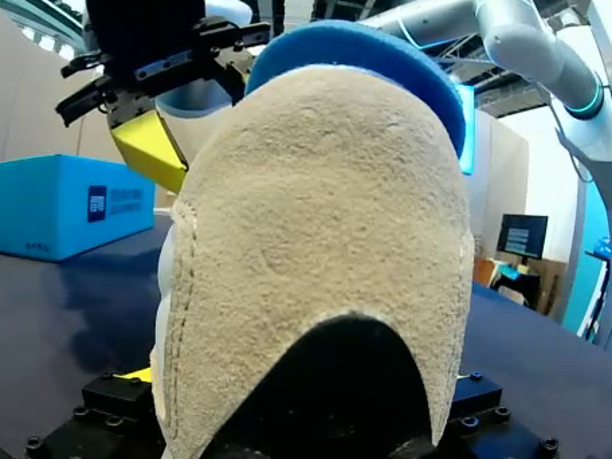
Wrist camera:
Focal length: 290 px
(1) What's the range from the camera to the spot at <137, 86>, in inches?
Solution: ~4.8 inches
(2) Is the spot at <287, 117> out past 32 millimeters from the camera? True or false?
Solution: True
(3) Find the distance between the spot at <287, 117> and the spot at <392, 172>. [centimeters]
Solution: ~2.7 centimeters
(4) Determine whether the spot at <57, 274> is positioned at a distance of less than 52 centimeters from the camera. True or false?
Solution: True
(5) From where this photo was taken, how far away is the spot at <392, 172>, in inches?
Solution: ~2.5 inches
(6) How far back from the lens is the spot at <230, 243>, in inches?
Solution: ~2.3 inches
